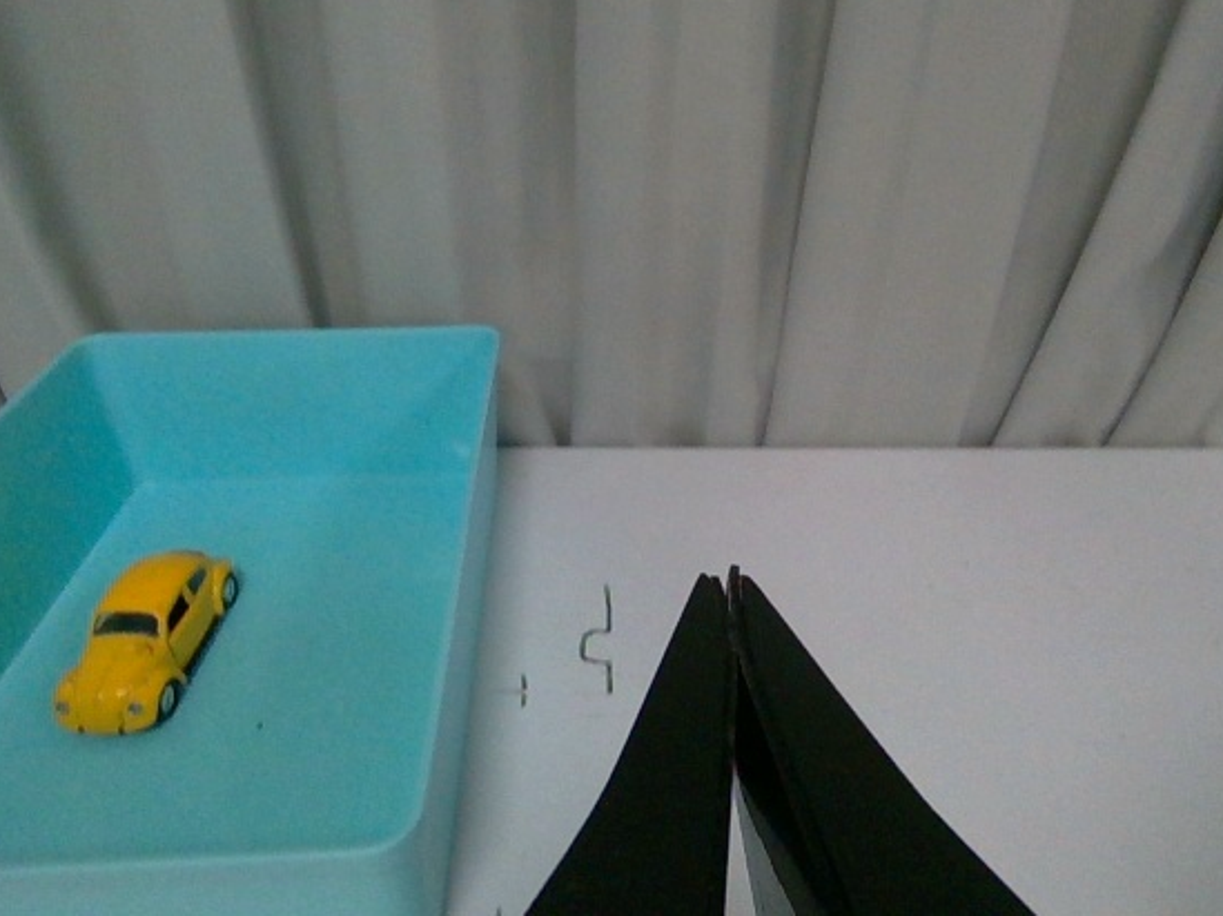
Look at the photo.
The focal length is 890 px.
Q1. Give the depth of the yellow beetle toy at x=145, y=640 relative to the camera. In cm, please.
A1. 39.7

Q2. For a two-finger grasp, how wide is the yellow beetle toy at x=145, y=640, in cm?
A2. 4.7

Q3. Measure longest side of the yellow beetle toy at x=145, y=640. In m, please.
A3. 0.088

